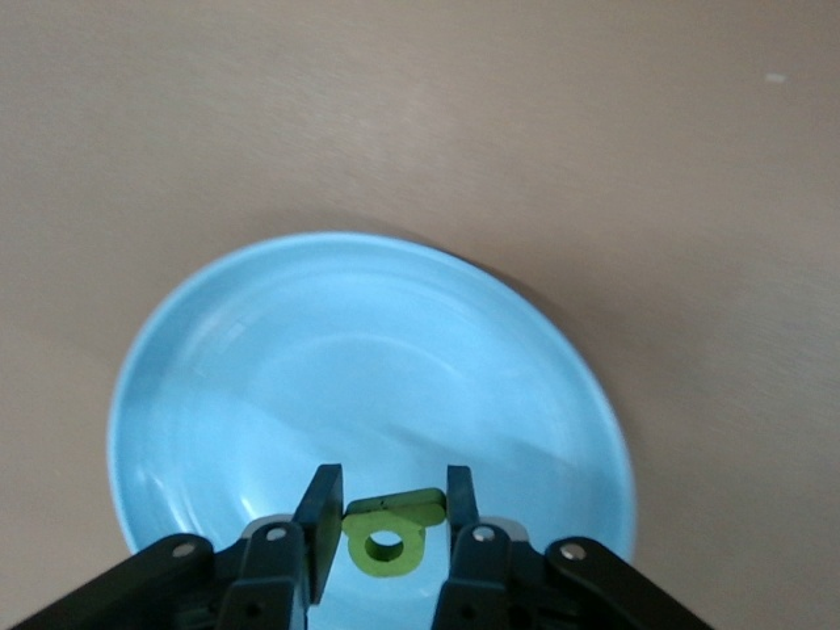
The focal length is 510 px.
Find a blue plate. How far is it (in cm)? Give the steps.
Pixel: (374, 355)
Opposite edges: (118, 390), (604, 396)
Size in the image = sqrt((604 - 118)^2 + (396 - 390)^2) = 486 px
Actual size: about 17.7 cm
Distance = focal length * actual size / size in the image = 510 * 17.7 / 486 = 18.6 cm
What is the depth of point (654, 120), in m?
0.167
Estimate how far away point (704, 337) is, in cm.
17.8
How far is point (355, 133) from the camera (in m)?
0.183
